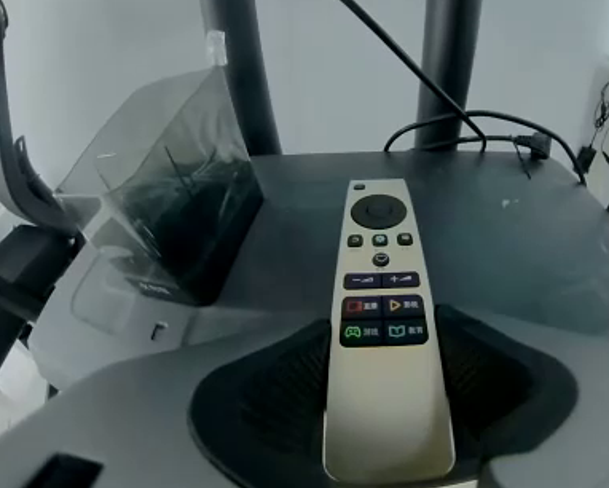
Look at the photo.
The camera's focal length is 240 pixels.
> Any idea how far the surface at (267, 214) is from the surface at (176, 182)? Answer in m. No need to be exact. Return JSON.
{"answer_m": 0.08}
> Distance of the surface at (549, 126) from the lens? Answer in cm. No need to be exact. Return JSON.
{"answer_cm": 40}
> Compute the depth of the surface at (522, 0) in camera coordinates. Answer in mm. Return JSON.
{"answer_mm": 210}
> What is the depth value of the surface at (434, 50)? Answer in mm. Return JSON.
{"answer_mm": 138}
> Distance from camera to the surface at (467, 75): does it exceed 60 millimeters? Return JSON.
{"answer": true}
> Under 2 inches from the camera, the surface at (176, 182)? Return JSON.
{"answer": false}
